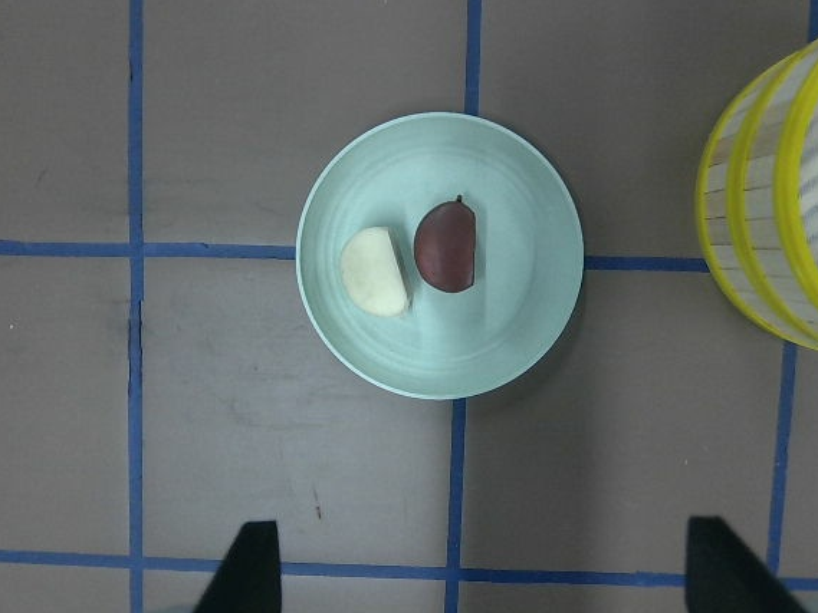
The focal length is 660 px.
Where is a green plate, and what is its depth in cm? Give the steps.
Position in the image: (459, 345)
Edge pixels: (296, 256), (582, 256)
Size in the image = 582 − 296 = 286 px
Physical size ≈ 20.0 cm
Distance = focal length × physical size ÷ size in the image = 660 × 20.0 ÷ 286 = 46.2 cm
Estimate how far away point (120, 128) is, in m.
0.483
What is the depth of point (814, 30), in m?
0.472
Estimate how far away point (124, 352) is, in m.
0.496
